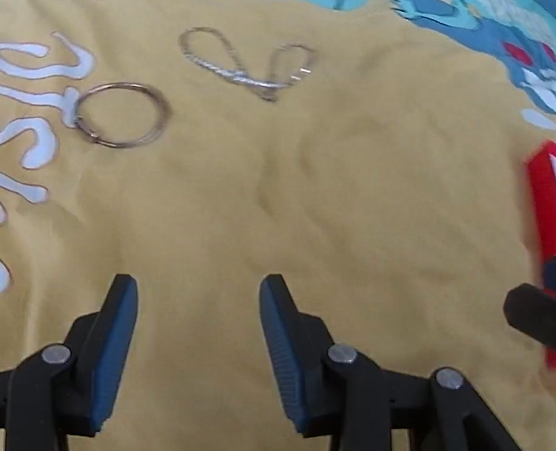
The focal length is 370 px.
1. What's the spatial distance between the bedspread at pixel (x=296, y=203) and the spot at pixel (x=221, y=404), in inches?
5.0 in
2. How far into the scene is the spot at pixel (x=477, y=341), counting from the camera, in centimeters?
21.3 cm
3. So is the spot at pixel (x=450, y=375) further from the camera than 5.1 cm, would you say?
yep
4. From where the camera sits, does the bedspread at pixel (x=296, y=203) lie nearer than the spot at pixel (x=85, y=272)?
nope
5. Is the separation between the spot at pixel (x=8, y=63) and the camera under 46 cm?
yep
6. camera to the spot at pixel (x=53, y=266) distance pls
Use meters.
0.170 m
